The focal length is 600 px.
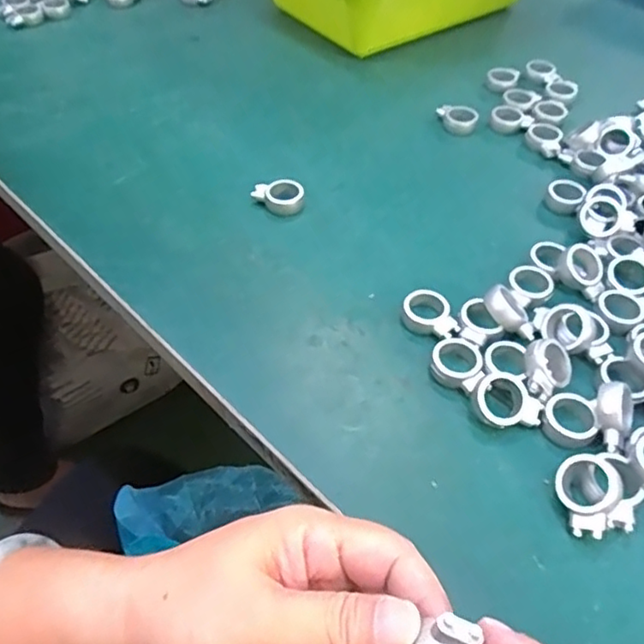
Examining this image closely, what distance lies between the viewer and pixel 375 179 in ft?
1.366

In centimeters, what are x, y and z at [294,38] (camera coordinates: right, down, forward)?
(-2.6, -26.8, 56.7)

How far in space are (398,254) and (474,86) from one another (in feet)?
0.746

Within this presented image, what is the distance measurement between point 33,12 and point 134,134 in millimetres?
227

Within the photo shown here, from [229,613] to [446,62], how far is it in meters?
0.495

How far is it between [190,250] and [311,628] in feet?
0.780

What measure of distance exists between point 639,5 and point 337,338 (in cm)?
56.5

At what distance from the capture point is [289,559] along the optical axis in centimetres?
20.9

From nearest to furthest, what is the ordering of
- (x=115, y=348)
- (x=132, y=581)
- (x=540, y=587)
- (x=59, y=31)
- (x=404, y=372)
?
1. (x=132, y=581)
2. (x=540, y=587)
3. (x=404, y=372)
4. (x=59, y=31)
5. (x=115, y=348)

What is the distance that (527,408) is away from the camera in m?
0.287

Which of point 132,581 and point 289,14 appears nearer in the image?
point 132,581

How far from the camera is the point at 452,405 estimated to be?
30.2 cm

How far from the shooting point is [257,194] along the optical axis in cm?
39.4

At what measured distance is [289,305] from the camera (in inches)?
13.20

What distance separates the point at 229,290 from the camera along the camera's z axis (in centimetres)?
34.4

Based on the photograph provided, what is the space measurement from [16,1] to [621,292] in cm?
58.3

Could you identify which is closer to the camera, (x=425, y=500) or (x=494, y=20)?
(x=425, y=500)

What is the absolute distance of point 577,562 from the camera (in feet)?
0.819

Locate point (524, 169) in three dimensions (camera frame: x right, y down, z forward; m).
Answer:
(0.147, -0.111, 0.435)

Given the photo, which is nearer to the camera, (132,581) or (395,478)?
(132,581)

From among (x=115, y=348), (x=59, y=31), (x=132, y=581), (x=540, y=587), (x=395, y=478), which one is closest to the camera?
(x=132, y=581)

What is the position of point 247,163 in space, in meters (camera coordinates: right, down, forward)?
(-0.052, -0.112, 0.421)

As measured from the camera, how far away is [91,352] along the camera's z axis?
0.906m
